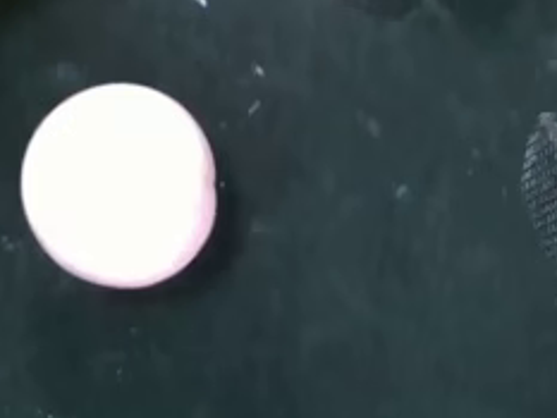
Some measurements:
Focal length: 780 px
**Swinging the camera left or right would put the pink ball farther from the centre of view. Which is it?**
right

**With x increasing rightward, is the step dx from the pink ball to the image centre positive?**
yes

